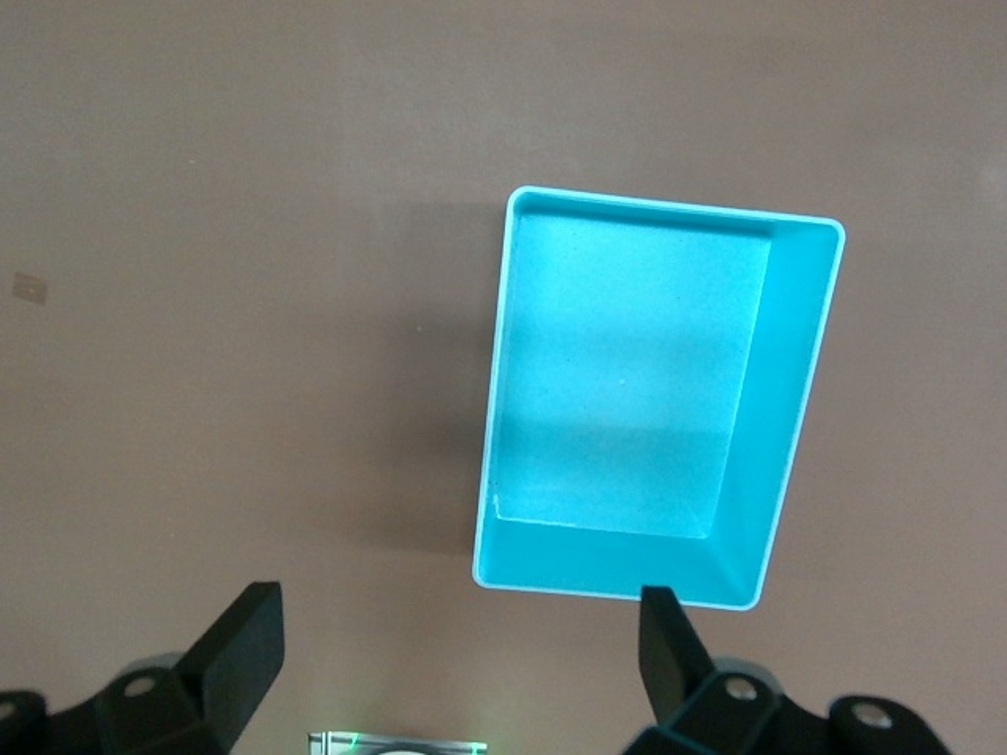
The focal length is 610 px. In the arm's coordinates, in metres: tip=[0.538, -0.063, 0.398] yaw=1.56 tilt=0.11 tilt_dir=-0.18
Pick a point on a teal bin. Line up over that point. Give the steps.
Teal bin: at (663, 323)
Spot straight below the gripper: (496, 368)
Offset right in the picture ~ 0.148 m
Offset up in the picture ~ 0.020 m
Picture right, in the arm's axes = (cos(yaw), sin(yaw)) = (cos(1.56), sin(1.56)) = (0.011, 1.000)
Picture up, in the arm's axes = (-sin(yaw), cos(yaw)) = (-1.000, 0.011)
Move = offset right * picture right + offset up * picture up = 0.148 * (0.011, 1.000) + 0.020 * (-1.000, 0.011) = (-0.018, 0.148) m
New position = tip + move = (0.538, -0.063) + (-0.018, 0.148) = (0.520, 0.085) m
Distance to move = sqrt((-0.018)**2 + 0.148**2) = 0.149 m
Lined up before moving (within 0.02 m)? 0.149 >= 0.02, so no
